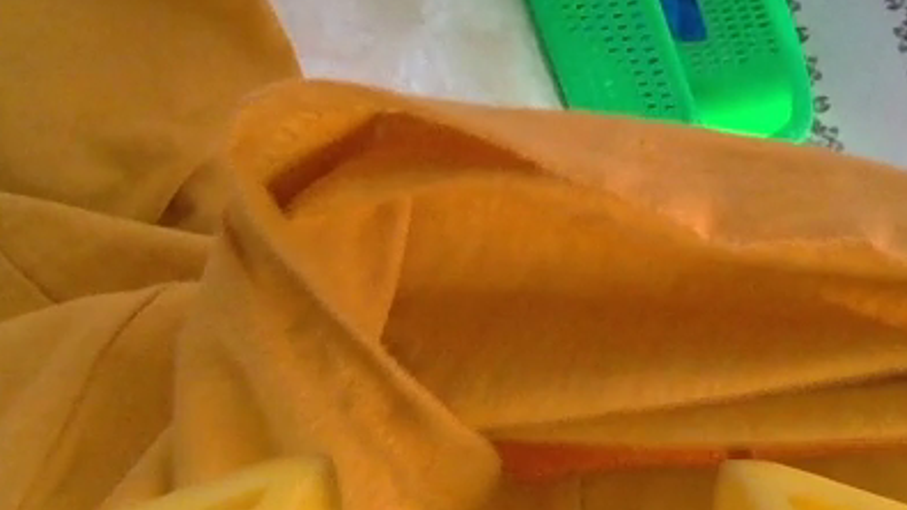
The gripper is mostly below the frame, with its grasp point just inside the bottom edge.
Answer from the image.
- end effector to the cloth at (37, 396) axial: 57 mm
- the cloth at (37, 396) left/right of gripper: left
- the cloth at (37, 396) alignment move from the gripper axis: left by 88 mm, then down by 35 mm
